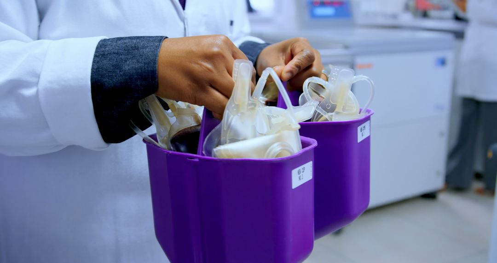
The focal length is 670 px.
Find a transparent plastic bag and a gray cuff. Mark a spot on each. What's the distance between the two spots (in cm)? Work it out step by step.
Transparent plastic bag: pixel (256, 121), depth ≈ 78.7 cm
Gray cuff: pixel (123, 83), depth ≈ 79.6 cm
Gap in the image plane ≈ 16.6 cm
Depth gap = 79.6 − 78.7 = 0.9 cm
Distance = √(gap in the image plane² + depth gap²) = √(16.6² + 0.9²) = 16.6 cm
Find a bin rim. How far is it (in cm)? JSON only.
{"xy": [203, 157], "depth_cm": 75.7}
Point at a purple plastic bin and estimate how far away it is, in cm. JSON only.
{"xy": [338, 169], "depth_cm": 91.1}
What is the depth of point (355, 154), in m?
0.91
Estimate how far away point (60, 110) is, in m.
0.82
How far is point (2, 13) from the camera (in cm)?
86.9
